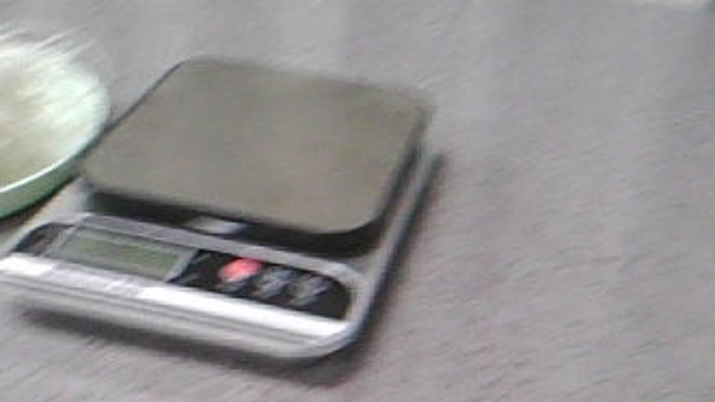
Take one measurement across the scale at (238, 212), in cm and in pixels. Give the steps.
Actual size: about 14.1 cm
Edges: (81, 169), (402, 238)
Apparent size = sqrt((402 - 81)^2 + (238 - 169)^2) = 328 px
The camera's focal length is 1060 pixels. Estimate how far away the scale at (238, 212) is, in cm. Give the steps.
Depth = focal length * actual size / apparent size = 1060 * 14.1 / 328 = 45.6 cm
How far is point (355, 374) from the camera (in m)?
0.41
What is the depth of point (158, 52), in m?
0.66
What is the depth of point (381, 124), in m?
0.51
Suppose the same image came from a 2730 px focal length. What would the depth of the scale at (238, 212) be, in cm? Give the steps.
Depth = focal length * actual size / apparent size = 2730 * 14.1 / 328 = 117.4 cm
